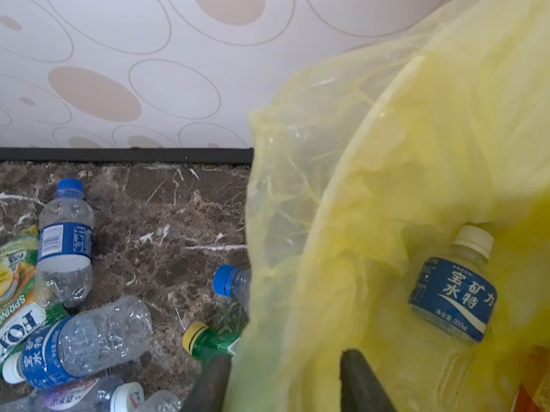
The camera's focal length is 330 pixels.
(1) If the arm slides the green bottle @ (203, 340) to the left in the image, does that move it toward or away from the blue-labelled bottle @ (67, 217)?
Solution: toward
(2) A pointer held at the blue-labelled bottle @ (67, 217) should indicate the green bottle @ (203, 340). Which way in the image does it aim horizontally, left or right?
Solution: right
